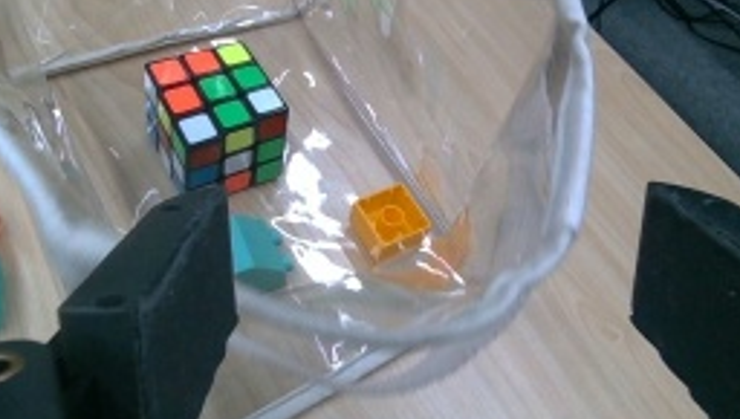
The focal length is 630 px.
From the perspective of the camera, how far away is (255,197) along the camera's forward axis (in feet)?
1.151

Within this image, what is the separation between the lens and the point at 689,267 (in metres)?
0.085

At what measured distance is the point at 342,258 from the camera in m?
0.342

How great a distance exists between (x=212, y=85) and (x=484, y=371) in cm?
20.0

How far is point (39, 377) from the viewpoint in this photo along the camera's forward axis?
61 mm

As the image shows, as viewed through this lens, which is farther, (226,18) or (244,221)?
(226,18)

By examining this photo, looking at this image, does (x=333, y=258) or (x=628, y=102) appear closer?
(x=333, y=258)

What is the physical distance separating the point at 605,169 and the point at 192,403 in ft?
1.284

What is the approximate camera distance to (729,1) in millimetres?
1842

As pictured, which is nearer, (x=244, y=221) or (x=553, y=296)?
(x=244, y=221)

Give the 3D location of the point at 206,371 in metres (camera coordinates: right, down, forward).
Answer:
(-0.022, 0.021, 0.085)

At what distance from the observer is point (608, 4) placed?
5.555ft

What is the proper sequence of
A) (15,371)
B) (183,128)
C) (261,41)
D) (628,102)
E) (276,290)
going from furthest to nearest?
(628,102) → (261,41) → (276,290) → (183,128) → (15,371)

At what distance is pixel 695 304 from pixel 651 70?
168.6 centimetres

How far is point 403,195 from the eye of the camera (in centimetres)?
34.7

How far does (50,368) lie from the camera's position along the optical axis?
62 mm

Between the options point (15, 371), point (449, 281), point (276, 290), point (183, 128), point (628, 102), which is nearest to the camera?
point (15, 371)

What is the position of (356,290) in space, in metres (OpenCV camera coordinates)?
(-0.007, 0.041, 0.326)

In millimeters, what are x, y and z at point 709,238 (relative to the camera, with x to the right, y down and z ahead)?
(44, 4, 80)

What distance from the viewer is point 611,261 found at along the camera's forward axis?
14.97 inches

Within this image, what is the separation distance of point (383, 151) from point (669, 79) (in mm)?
1440

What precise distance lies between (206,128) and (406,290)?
0.132 metres

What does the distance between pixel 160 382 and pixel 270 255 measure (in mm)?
255
